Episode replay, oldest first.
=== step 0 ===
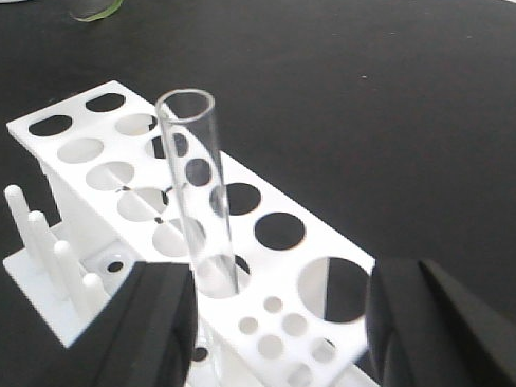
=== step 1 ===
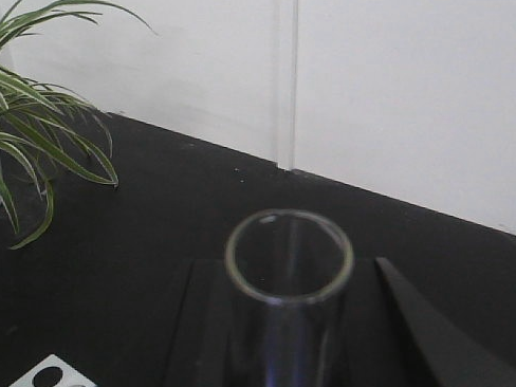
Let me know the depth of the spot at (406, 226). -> Around 77.5 centimetres.
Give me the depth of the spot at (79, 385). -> The spot at (79, 385) sits about 44.7 centimetres away.
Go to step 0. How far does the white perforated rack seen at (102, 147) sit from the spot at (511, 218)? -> Best guess: 28.5 centimetres.
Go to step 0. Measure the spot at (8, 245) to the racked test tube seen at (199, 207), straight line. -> They're about 23.0 centimetres apart.
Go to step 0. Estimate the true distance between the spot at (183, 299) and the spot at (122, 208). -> Roughly 15.7 centimetres in a straight line.
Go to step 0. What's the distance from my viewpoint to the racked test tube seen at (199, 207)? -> 18.8 centimetres, roughly.
